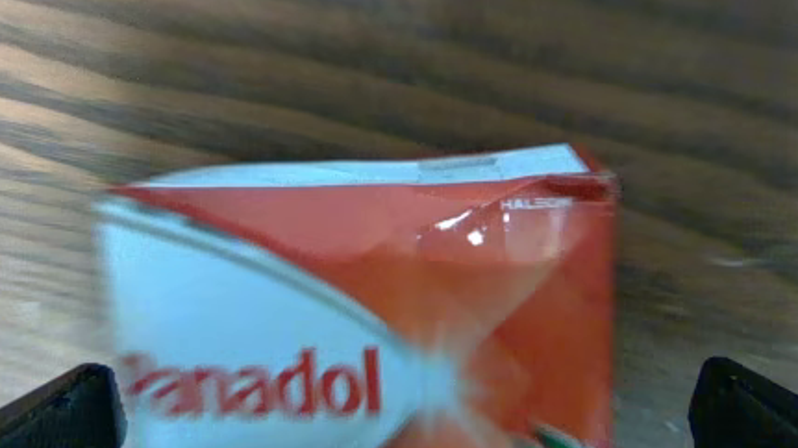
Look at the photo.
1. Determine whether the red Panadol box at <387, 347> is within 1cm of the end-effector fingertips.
No
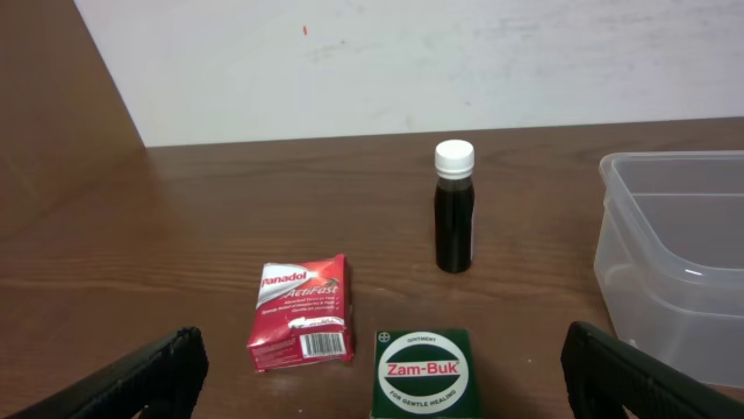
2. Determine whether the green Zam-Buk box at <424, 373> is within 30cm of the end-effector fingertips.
Yes
